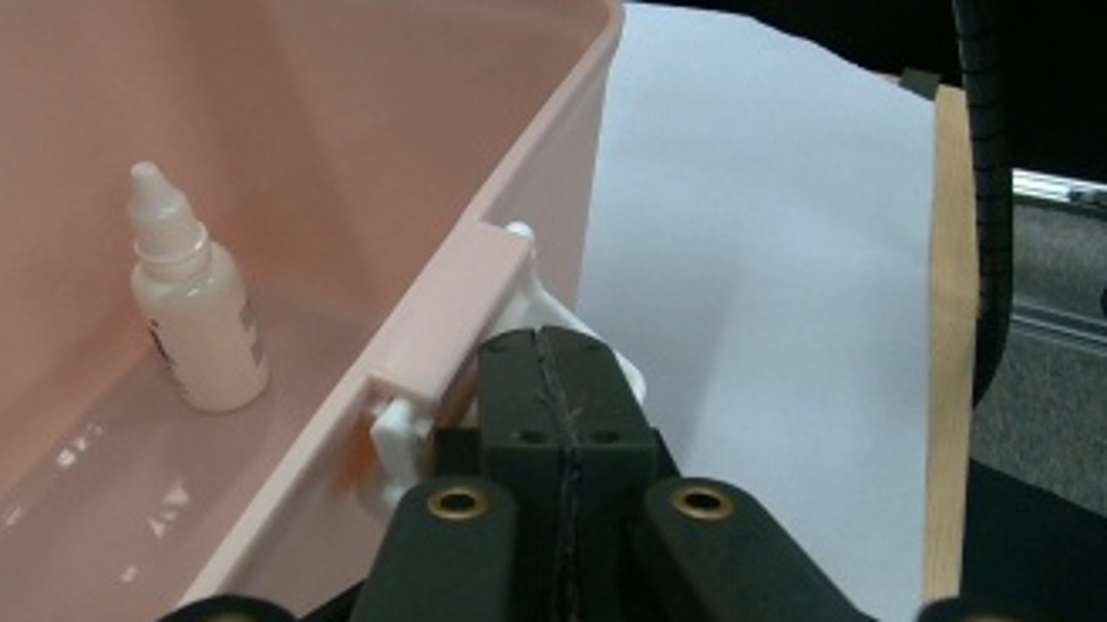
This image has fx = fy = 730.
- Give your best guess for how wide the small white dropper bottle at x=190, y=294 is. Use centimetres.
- 3.0 centimetres
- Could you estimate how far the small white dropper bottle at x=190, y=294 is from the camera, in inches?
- 8.3 inches
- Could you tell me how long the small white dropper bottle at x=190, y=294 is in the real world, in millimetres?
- 80 millimetres
